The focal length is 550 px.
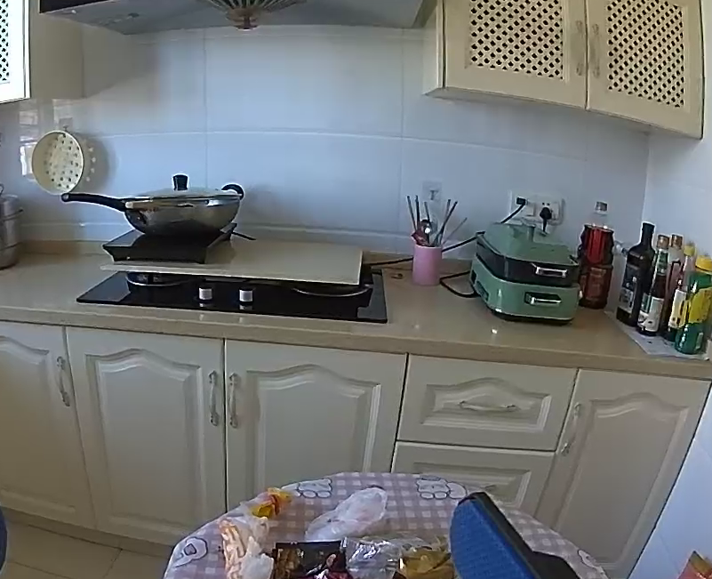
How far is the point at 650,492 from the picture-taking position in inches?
49.80

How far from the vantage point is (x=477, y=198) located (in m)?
1.640

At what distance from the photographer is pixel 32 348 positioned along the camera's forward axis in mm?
1196

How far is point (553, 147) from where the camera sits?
5.227 feet

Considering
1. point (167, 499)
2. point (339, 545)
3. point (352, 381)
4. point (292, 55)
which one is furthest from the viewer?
point (292, 55)

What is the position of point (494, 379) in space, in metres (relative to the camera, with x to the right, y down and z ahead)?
(0.313, 0.190, 1.183)

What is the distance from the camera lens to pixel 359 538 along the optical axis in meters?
0.613

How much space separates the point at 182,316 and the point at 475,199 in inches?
37.19

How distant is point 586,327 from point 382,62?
3.040 feet

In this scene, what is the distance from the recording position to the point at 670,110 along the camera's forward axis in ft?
4.067

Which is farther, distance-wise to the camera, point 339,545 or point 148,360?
point 148,360

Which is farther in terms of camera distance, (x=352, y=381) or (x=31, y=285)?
(x=31, y=285)

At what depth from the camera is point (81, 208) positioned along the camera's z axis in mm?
1676

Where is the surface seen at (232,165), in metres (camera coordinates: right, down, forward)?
(-0.368, -0.385, 1.631)

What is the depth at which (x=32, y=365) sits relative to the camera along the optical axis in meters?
1.212

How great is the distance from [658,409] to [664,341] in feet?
0.604

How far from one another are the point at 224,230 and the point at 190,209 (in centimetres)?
14.0
